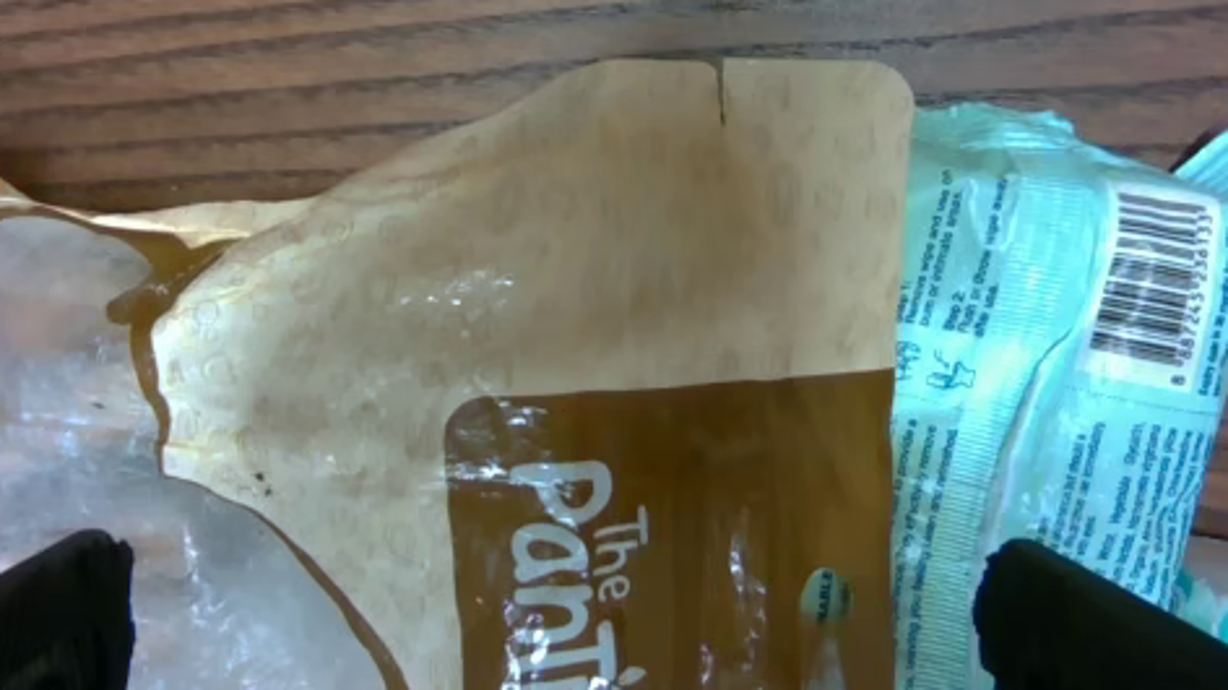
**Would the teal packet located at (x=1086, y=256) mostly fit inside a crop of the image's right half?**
yes

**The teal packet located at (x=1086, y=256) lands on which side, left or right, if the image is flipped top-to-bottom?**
right

